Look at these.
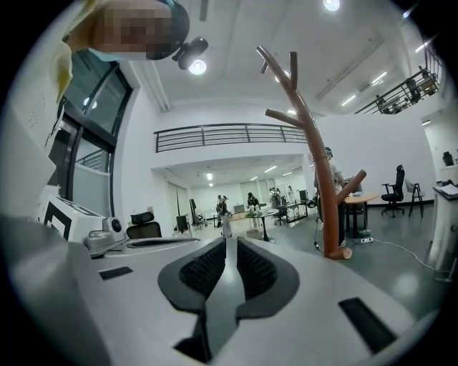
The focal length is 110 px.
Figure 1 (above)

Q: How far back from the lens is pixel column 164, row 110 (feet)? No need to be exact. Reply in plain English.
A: Close to 11 feet.
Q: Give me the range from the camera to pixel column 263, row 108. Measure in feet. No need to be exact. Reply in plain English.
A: 14 feet.
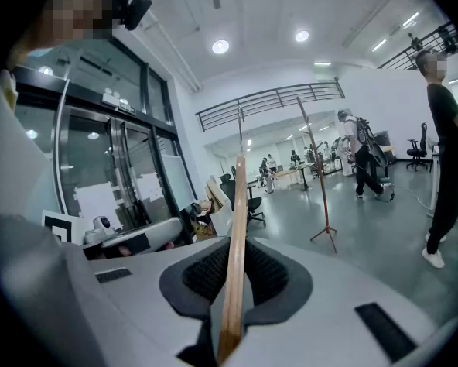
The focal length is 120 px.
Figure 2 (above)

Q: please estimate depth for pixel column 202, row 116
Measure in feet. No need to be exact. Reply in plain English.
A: Depth: 14 feet.
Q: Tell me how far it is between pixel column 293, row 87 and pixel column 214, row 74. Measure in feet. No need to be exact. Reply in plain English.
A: Approximately 11 feet.
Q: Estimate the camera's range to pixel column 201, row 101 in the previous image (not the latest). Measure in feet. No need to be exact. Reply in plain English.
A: It's roughly 12 feet from the lens.
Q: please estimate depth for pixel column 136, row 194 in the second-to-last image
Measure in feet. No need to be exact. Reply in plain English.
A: Somewhere near 7 feet.
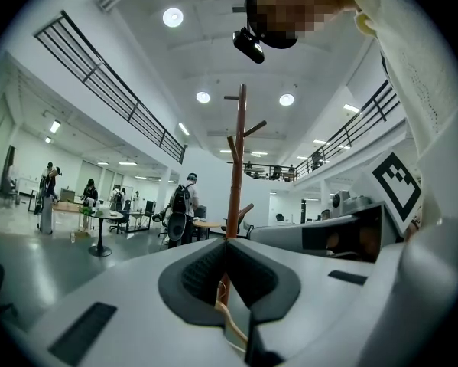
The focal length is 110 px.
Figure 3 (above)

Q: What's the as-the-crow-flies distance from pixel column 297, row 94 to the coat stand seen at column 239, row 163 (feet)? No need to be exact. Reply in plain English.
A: They're about 16 feet apart.
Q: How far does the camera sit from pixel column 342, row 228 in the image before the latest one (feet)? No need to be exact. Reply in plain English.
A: It's roughly 4 feet from the lens.
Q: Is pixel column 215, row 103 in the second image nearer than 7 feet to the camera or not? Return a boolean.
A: false
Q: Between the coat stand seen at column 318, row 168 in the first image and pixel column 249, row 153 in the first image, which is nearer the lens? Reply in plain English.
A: The coat stand seen at column 318, row 168 in the first image, it seems.
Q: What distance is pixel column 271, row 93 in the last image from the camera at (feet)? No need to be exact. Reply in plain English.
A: It's roughly 11 feet from the lens.
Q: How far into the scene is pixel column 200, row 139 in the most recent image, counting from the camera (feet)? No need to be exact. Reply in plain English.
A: Around 20 feet.
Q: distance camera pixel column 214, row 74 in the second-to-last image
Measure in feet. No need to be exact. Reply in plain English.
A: That's 12 feet.
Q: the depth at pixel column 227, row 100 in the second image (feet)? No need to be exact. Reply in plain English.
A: That's 13 feet.
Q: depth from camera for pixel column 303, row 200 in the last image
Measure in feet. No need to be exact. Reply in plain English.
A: Maybe 18 feet.
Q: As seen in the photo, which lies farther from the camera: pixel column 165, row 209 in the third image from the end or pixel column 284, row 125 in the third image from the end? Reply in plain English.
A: Pixel column 284, row 125 in the third image from the end.
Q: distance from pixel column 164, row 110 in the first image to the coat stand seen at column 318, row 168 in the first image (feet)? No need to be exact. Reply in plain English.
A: About 17 feet, straight-line.
